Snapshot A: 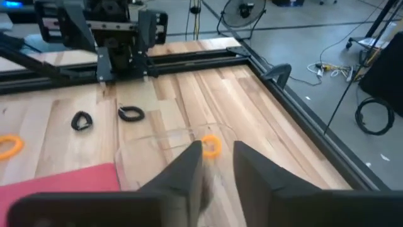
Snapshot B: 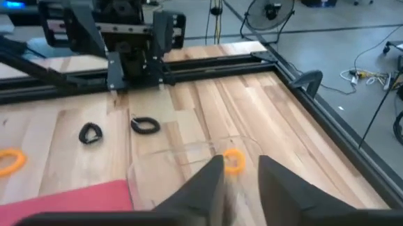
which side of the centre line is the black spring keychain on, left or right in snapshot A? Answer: left
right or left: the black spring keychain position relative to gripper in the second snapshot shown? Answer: left
